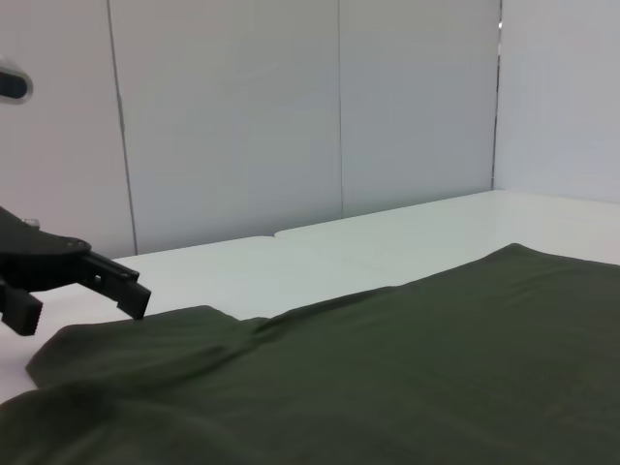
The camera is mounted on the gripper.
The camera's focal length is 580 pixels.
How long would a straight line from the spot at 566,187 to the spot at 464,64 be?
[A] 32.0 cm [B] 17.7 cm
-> A
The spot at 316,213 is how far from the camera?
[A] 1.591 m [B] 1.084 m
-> B
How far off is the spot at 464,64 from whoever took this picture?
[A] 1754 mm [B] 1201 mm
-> B
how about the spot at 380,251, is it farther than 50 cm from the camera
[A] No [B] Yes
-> B
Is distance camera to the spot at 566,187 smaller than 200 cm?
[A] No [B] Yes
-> B
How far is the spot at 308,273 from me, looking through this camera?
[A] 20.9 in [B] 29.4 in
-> B
